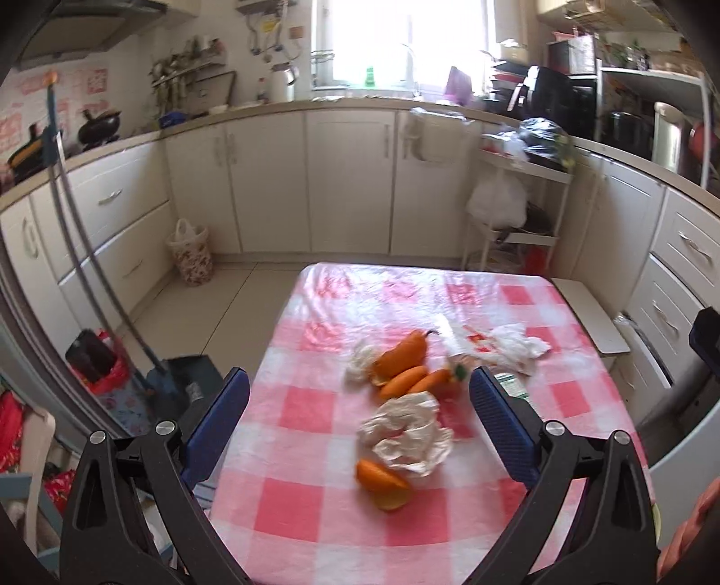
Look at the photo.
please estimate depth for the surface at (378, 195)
I'd estimate 1123mm.
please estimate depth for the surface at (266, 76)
I'd estimate 1173mm.
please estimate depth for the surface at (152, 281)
I'd estimate 1065mm.
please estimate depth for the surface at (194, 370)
I'd estimate 785mm.
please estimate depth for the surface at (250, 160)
I'd estimate 1045mm.
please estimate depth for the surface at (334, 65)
I'd estimate 1246mm.
